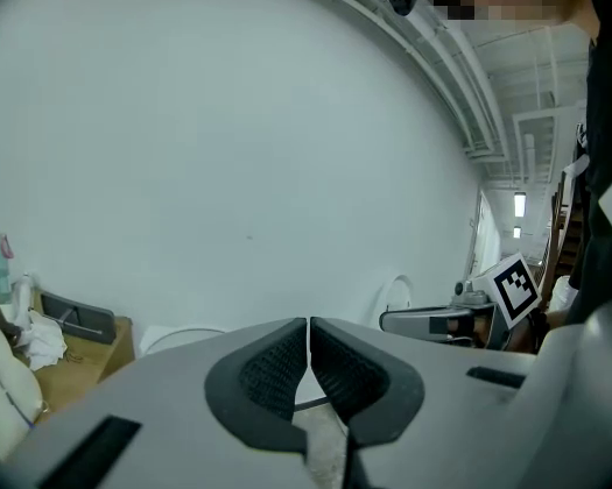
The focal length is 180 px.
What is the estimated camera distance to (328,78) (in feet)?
2.167

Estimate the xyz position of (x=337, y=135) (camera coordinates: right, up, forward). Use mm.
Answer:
(148, 513, 737)

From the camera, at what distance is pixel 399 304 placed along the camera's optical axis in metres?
1.017

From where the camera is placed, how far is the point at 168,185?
48.6 centimetres

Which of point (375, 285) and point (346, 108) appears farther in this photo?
point (375, 285)

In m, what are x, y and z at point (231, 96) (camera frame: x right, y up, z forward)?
(-0.284, 0.555, 0.508)

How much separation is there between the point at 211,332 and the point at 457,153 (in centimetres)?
244.2

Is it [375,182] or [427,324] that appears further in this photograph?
[375,182]

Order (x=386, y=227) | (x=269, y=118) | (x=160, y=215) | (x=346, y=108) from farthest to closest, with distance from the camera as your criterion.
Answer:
(x=386, y=227) > (x=346, y=108) > (x=269, y=118) > (x=160, y=215)

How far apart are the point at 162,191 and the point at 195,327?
44.4cm

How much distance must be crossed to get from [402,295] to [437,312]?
3.340 feet

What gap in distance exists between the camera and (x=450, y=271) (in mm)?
1614

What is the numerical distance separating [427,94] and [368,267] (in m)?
1.603

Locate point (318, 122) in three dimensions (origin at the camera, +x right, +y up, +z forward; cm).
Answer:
(5.6, 54.3, 68.4)

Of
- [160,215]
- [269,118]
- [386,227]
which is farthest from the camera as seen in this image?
[386,227]

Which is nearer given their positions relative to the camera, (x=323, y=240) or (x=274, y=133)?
(x=274, y=133)

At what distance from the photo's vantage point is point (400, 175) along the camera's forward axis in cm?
97.8

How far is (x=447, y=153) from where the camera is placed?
1.274 meters

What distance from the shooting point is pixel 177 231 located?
52.7cm

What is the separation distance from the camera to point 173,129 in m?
0.451

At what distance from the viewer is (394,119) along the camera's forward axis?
35.38 inches

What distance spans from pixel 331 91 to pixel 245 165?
0.586 m

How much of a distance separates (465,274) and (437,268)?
115.7 cm
